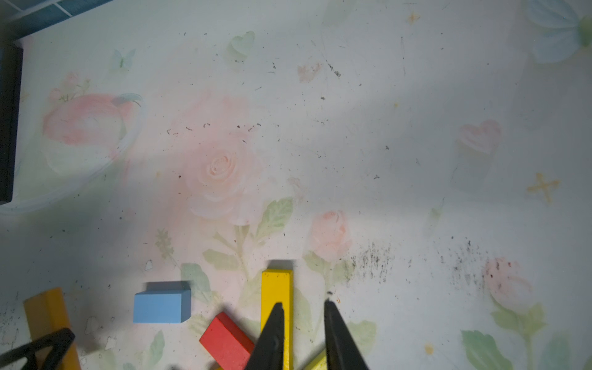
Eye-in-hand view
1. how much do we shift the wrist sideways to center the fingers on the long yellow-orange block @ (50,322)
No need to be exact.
Probably 0.24 meters to the left.
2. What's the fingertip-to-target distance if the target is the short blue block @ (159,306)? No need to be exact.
The fingertips are 0.21 meters from the short blue block @ (159,306).
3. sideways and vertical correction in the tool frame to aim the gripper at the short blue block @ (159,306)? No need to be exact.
Aligning the claw with the short blue block @ (159,306) in the gripper frame takes 0.15 meters to the left and 0.12 meters down.
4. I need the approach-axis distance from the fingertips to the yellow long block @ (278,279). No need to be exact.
About 0.09 meters, forward only.
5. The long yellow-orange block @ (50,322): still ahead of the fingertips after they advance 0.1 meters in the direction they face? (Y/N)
N
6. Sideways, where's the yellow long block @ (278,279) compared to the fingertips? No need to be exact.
Estimate: 0.02 meters to the left.
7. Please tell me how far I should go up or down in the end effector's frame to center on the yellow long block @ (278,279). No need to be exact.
The gripper's vertical error to the yellow long block @ (278,279), expressed in its own frame, is 0.08 meters down.
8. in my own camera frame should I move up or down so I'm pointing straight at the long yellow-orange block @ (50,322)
Direction: down.
